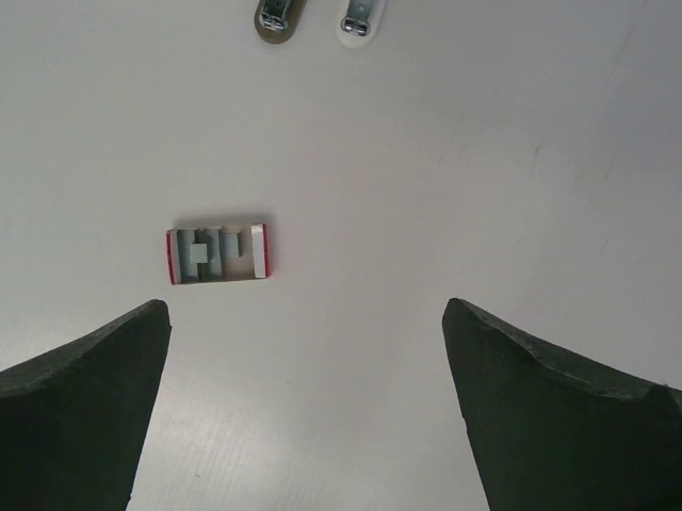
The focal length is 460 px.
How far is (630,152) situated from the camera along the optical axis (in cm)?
31.5

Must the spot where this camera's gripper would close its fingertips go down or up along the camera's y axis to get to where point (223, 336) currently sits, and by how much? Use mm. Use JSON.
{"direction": "down", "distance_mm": 40}

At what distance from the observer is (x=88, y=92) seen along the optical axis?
0.999ft

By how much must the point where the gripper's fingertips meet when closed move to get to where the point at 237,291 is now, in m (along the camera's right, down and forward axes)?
(-0.061, 0.008, 0.165)

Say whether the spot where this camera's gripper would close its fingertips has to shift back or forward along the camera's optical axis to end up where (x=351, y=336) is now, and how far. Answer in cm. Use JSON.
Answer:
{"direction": "forward", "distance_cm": 16.8}

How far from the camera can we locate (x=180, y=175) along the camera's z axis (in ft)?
1.013

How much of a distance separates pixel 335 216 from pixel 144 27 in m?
0.184

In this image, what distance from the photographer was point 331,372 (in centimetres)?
31.8

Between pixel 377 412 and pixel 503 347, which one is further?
pixel 377 412

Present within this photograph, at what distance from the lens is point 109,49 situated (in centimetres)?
30.3

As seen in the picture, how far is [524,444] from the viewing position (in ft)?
0.318

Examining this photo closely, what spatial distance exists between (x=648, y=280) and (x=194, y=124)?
32.5 cm

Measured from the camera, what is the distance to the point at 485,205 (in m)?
0.314

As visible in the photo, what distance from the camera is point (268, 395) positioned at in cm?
31.8

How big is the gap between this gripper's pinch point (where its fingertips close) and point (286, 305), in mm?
169

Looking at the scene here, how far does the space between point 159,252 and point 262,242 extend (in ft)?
0.246

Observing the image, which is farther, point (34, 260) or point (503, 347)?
point (34, 260)

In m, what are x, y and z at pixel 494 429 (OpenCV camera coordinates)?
(0.037, 0.042, 0.112)

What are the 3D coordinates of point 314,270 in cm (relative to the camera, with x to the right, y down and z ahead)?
(-1.9, 1.1, 31.4)

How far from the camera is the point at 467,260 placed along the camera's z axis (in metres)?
0.316

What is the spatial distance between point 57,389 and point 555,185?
1.029 ft

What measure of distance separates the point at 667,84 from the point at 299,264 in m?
0.270

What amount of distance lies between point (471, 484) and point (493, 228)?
0.180 metres

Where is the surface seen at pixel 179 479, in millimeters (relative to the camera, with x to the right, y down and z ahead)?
(-116, 162, 320)

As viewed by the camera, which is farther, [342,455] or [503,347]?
[342,455]
